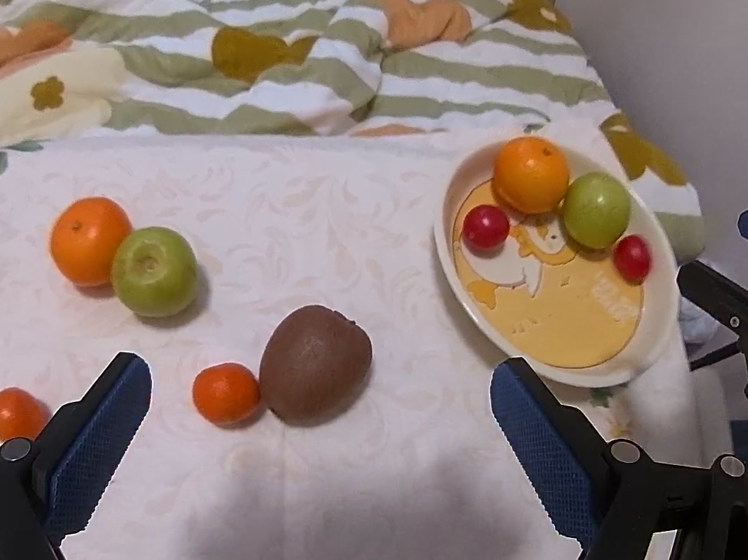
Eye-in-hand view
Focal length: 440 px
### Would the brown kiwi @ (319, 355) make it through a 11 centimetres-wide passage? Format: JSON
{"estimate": true}

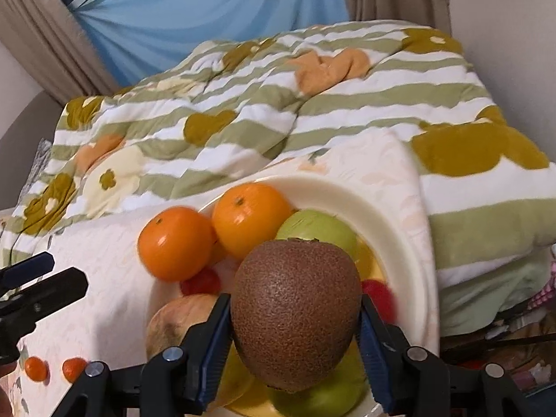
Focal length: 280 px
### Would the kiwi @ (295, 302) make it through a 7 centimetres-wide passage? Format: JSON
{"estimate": true}

